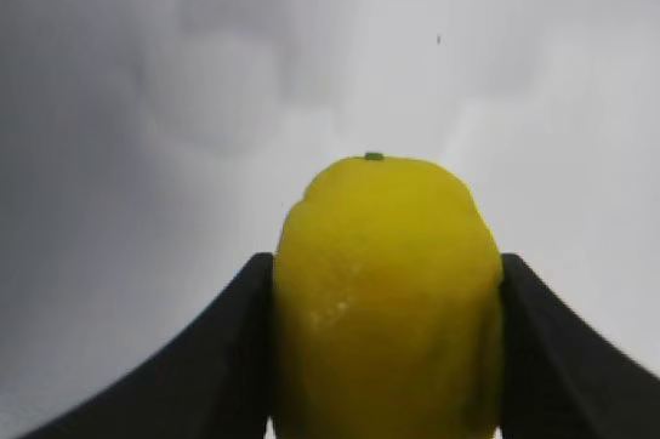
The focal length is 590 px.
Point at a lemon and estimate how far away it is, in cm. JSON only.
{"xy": [390, 360], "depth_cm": 9.4}
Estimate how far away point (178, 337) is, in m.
0.086
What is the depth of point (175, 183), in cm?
19.5
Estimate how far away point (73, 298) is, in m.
0.194
